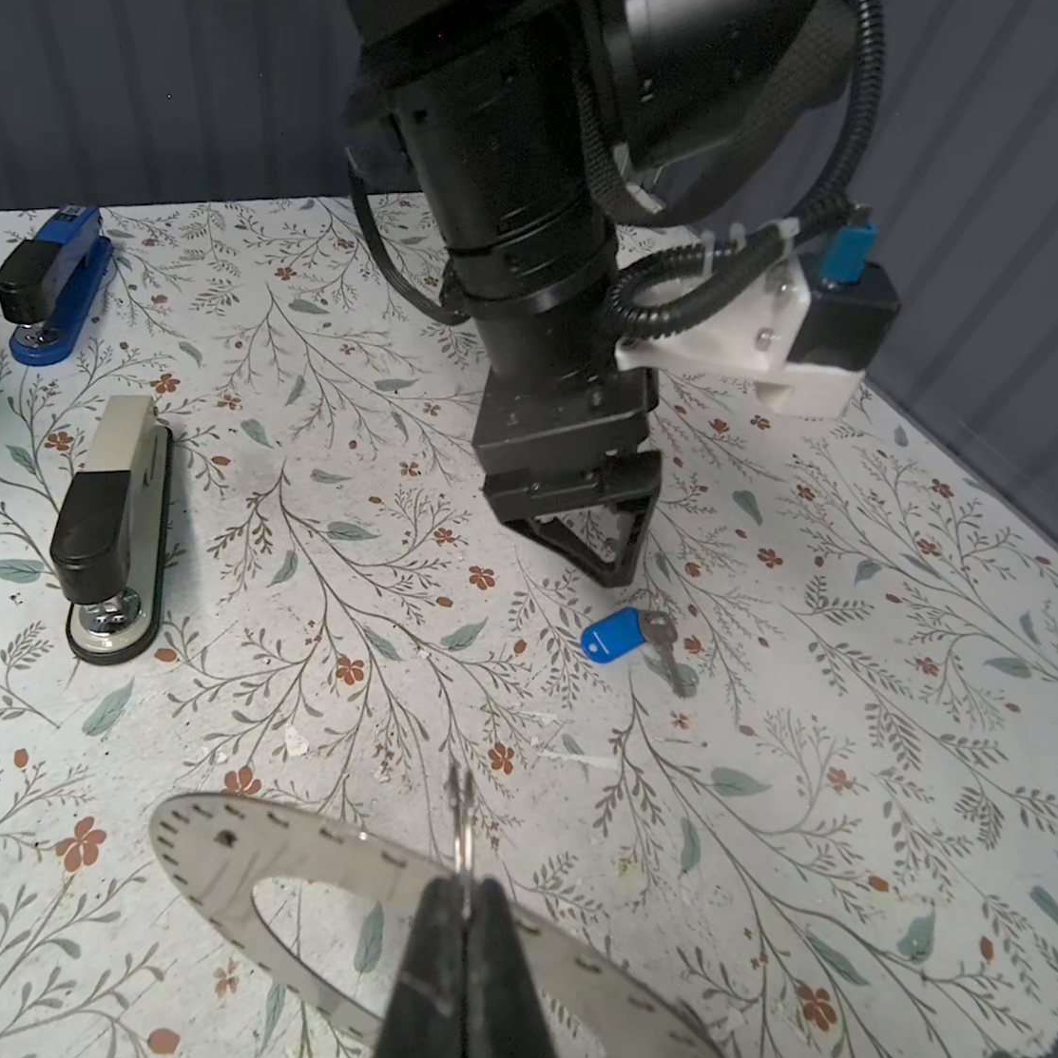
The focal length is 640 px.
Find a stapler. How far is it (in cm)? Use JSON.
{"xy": [116, 504], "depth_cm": 30.5}
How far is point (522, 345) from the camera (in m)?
0.236
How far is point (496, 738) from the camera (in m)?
0.324
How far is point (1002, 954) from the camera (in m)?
0.297
